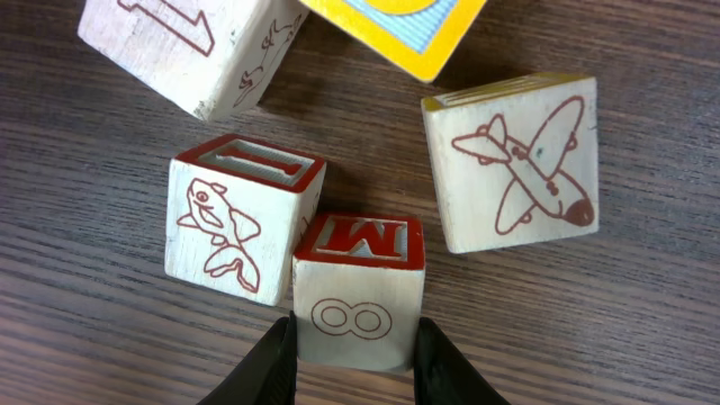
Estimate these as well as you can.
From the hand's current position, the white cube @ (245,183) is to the left.
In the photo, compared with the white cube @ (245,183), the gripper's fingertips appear lower.
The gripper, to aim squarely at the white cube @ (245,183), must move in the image up.
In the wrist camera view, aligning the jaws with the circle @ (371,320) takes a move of 0.4 cm right and 1.2 cm up.
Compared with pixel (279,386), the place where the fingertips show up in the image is higher.
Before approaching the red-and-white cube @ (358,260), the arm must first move 0.1 cm right and 2.5 cm up.
